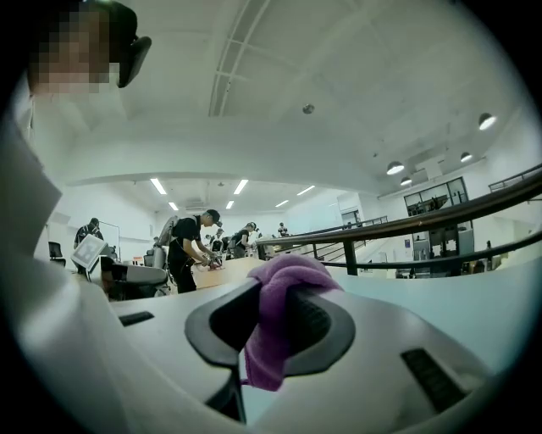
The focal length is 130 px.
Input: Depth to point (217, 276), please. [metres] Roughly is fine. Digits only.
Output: 1.08
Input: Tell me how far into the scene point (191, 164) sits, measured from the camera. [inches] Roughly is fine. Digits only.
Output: 70
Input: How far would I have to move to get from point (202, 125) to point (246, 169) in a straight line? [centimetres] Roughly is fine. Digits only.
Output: 120
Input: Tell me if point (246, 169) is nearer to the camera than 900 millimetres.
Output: No.
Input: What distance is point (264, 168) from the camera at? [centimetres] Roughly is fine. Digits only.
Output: 241
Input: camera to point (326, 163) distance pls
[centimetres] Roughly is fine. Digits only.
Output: 328
